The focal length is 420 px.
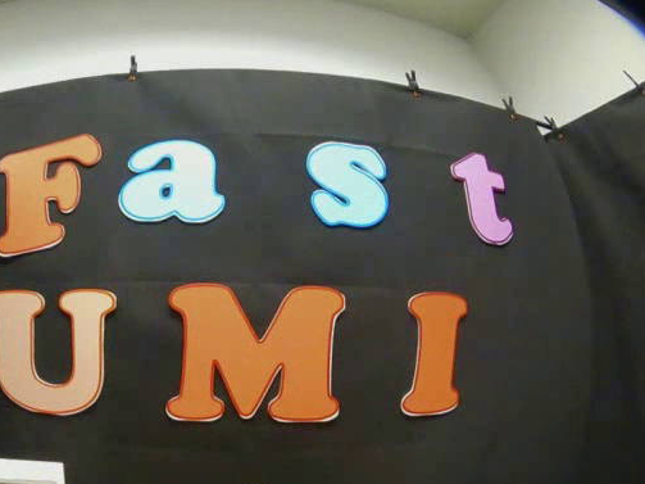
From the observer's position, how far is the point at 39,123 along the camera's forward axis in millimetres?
814

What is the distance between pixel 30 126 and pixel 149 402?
816 mm

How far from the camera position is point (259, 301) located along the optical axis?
795 millimetres

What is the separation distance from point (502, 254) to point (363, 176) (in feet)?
1.39

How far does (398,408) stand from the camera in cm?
81.8

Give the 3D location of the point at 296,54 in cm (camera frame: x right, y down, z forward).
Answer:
(-1.5, -66.0, 117.2)

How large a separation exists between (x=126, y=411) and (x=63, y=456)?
185mm

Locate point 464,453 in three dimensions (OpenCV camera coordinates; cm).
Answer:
(38.9, 51.2, 82.7)

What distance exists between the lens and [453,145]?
3.566 feet

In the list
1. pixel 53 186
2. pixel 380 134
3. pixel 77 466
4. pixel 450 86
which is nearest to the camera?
pixel 77 466

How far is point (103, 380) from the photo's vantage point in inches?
26.06

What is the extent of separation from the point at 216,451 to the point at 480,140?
1145mm

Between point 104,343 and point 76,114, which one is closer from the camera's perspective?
point 104,343

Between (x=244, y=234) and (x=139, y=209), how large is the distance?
0.751 ft

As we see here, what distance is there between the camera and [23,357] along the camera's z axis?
629 mm

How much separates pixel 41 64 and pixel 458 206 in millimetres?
1210

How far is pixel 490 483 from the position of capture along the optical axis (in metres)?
0.82

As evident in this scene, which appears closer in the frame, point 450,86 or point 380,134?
point 380,134

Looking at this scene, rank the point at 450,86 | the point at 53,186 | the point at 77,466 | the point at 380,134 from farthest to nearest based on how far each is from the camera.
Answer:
the point at 450,86 → the point at 380,134 → the point at 53,186 → the point at 77,466

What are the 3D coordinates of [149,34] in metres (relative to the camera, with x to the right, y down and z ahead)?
(-0.433, -0.767, 1.062)

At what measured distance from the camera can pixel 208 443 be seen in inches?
26.87

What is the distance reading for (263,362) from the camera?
29.78 inches
